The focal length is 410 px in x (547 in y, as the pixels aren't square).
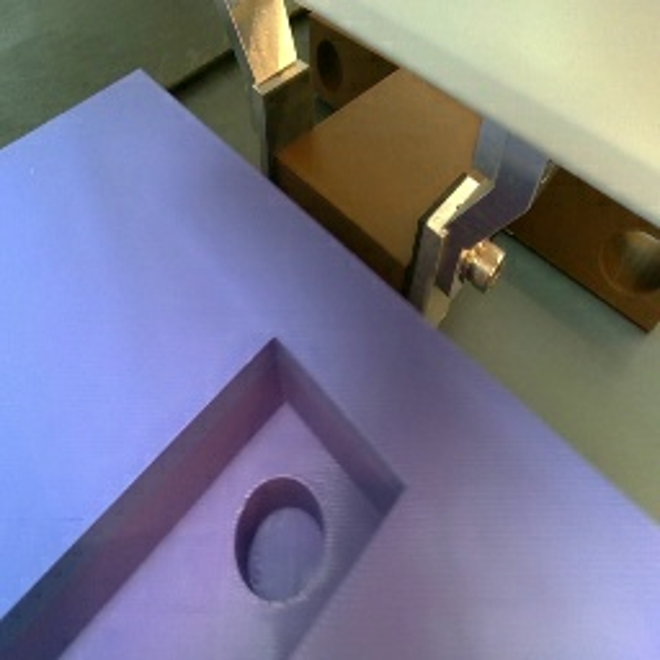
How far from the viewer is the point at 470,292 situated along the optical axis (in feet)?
0.505

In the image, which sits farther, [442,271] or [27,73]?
[27,73]

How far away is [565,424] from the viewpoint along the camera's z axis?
12.7cm

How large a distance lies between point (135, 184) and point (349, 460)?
0.077 m

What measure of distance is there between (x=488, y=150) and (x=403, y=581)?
75mm

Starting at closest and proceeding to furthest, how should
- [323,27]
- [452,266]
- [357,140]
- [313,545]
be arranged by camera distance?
[313,545] < [452,266] < [357,140] < [323,27]

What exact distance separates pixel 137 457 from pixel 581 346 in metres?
0.142

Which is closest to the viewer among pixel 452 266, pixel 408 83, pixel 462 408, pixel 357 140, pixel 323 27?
pixel 462 408

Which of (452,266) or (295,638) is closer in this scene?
(295,638)

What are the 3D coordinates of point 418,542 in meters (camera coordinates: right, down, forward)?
(0.015, 0.024, 0.062)

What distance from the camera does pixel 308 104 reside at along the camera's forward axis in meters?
0.158

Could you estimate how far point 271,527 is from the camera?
95 millimetres

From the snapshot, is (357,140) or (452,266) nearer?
(452,266)

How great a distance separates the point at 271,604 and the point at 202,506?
0.070 feet

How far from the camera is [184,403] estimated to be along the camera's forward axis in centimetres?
7.5

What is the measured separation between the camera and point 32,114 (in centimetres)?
19.0

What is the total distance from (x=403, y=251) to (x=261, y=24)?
7.9 cm

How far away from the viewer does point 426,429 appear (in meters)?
0.070

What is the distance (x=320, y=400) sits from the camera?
7.9 cm

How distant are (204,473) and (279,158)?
0.103 meters

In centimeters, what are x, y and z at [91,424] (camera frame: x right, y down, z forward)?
(-4.3, 1.3, 7.4)

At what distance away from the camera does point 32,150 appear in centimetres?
11.6

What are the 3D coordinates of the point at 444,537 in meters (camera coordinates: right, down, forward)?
(0.019, 0.024, 0.062)
